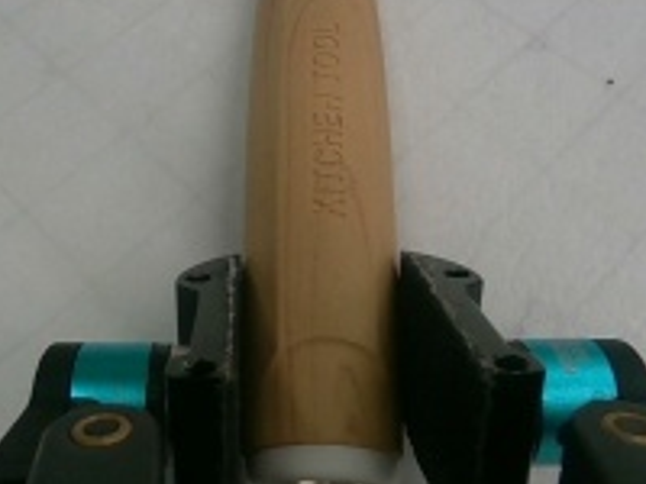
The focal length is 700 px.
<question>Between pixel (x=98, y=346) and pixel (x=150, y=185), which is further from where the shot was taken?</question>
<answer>Pixel (x=150, y=185)</answer>
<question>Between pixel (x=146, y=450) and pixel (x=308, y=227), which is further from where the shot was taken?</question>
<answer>Pixel (x=308, y=227)</answer>
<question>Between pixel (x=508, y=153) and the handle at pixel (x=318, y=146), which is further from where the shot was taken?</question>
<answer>Pixel (x=508, y=153)</answer>
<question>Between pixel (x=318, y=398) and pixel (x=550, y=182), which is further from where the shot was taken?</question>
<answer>Pixel (x=550, y=182)</answer>
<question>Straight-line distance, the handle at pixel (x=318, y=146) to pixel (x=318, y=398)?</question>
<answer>3.6 cm</answer>
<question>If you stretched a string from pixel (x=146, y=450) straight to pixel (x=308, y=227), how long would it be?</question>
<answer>4.0 cm</answer>
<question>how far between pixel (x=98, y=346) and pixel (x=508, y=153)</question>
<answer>8.3 cm</answer>
